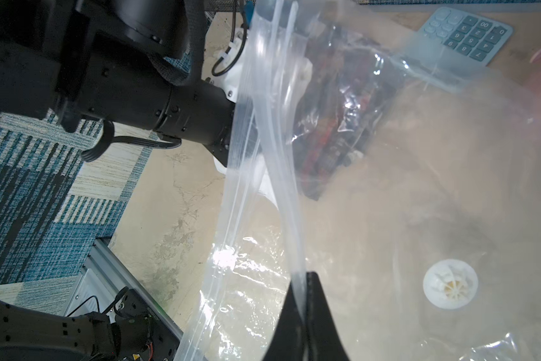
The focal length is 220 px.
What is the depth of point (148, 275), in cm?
50.5
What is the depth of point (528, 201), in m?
0.28
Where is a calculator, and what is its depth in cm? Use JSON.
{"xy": [475, 35], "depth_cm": 34.0}
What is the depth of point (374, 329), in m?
0.30
